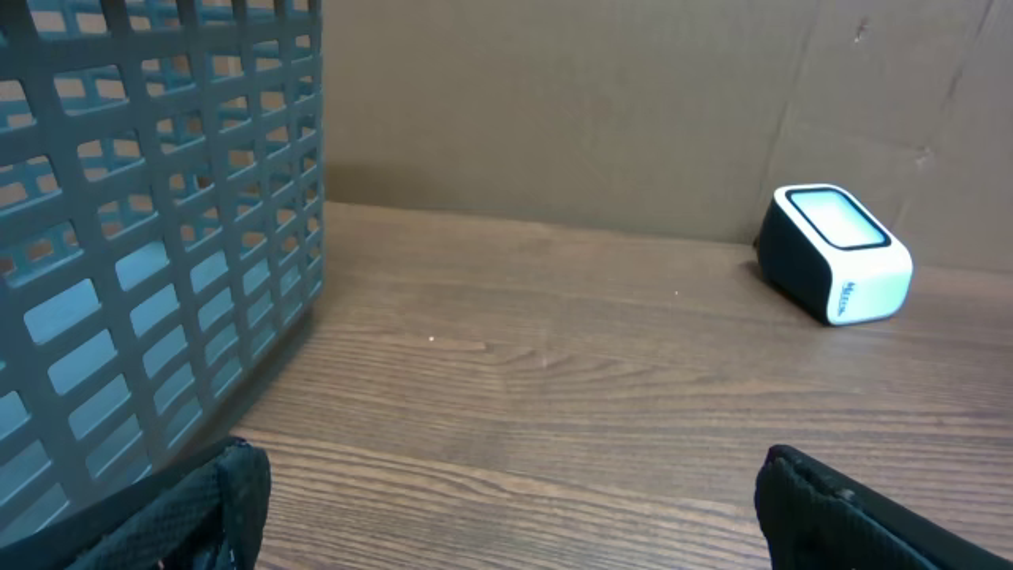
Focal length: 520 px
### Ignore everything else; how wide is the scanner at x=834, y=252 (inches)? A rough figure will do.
6

